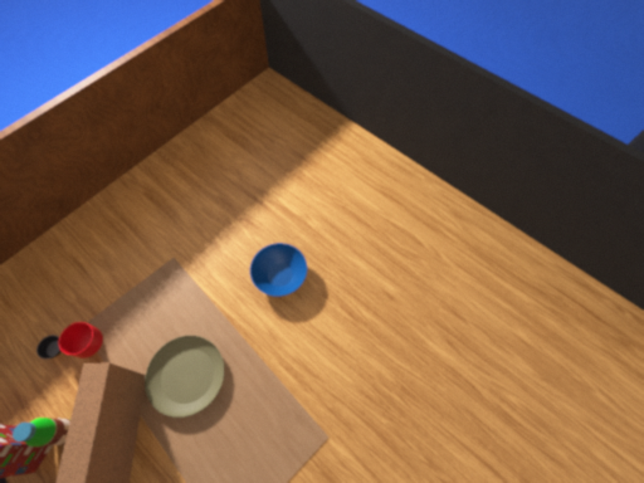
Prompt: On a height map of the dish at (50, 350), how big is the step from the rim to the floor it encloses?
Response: 2.0 centimeters

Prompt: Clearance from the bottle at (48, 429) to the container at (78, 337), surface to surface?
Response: 12.3 centimeters

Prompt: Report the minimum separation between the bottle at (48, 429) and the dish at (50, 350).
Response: 13.4 centimeters

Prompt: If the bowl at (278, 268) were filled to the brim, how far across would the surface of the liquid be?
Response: 13.0 centimeters

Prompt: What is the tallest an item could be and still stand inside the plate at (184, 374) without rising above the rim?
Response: 2.0 centimeters

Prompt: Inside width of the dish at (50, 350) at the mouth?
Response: 4.9 centimeters

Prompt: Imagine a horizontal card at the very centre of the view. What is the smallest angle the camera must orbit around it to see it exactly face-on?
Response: 26°

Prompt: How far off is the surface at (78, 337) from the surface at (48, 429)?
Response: 21.7 centimeters

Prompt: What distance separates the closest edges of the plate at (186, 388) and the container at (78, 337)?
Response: 13.1 centimeters

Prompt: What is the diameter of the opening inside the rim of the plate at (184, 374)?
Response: 16.4 centimeters

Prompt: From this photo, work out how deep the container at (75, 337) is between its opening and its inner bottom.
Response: 4.3 centimeters

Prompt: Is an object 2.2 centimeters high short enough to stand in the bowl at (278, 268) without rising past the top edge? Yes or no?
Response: yes

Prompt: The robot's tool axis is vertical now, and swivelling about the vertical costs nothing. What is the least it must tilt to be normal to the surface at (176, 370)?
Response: 0°

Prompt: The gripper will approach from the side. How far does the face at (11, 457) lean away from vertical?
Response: 0°

